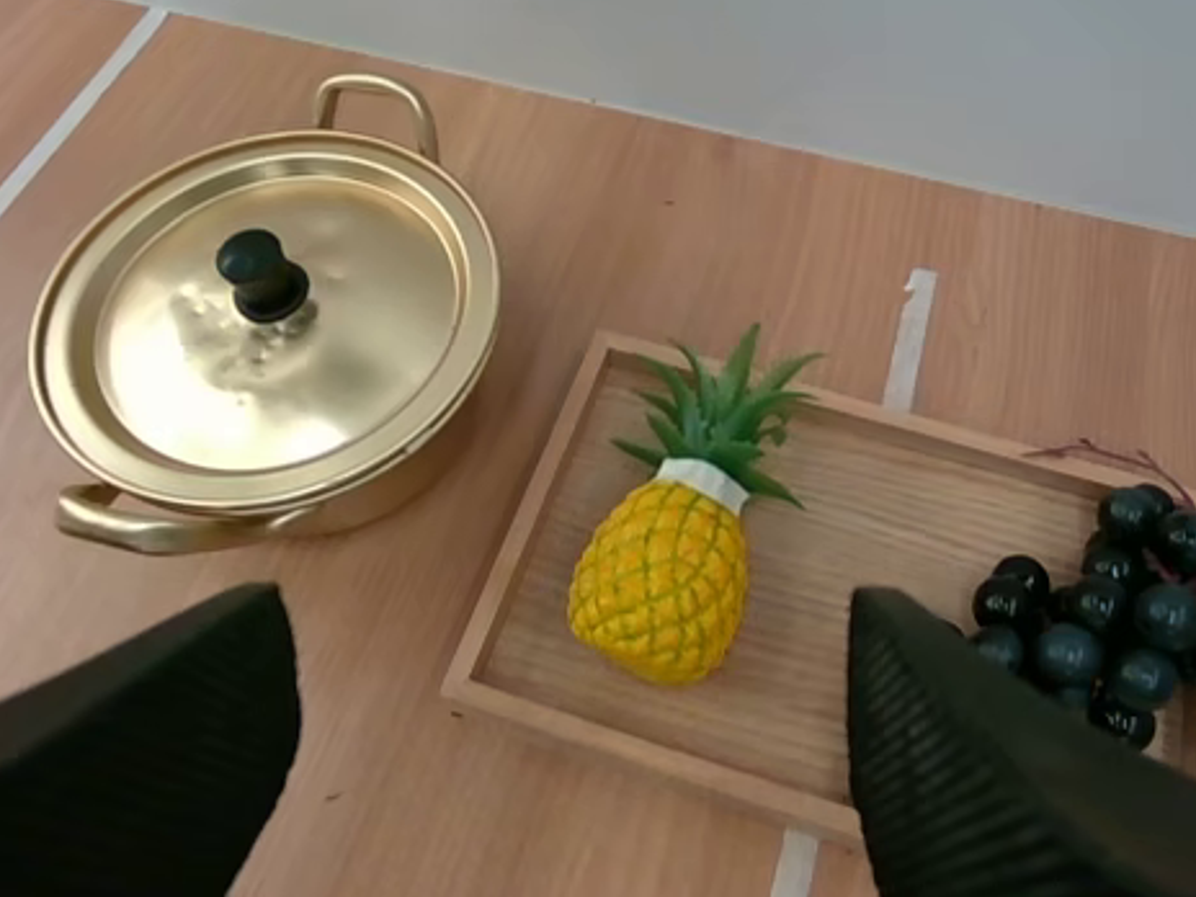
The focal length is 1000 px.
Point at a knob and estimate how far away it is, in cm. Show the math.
Position in the image: (269, 282)
Endpoints: (228, 239), (290, 312)
Apparent span = sqrt((290 - 228)^2 + (312 - 239)^2) = 96 px
True span ≈ 3.3 cm
Depth = focal length * true span / apparent span = 1000 * 3.3 / 96 = 34.4 cm
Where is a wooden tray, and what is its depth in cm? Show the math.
Position in the image: (921, 501)
Endpoints: (715, 794), (857, 402)
Apparent span = sqrt((857 - 715)^2 + (794 - 402)^2) = 417 px
True span ≈ 15.7 cm
Depth = focal length * true span / apparent span = 1000 * 15.7 / 417 = 37.6 cm
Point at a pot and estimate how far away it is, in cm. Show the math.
Position in the image: (261, 338)
Endpoints: (61, 445), (488, 232)
Apparent span = sqrt((488 - 61)^2 + (445 - 232)^2) = 477 px
True span ≈ 16.5 cm
Depth = focal length * true span / apparent span = 1000 * 16.5 / 477 = 34.6 cm
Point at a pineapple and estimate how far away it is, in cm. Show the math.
Position in the image: (658, 591)
Endpoints: (632, 668), (757, 335)
Apparent span = sqrt((757 - 632)^2 + (668 - 335)^2) = 356 px
True span ≈ 12.2 cm
Depth = focal length * true span / apparent span = 1000 * 12.2 / 356 = 34.3 cm
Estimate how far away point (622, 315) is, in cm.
45.4
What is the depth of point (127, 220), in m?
0.39
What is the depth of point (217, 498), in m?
0.32
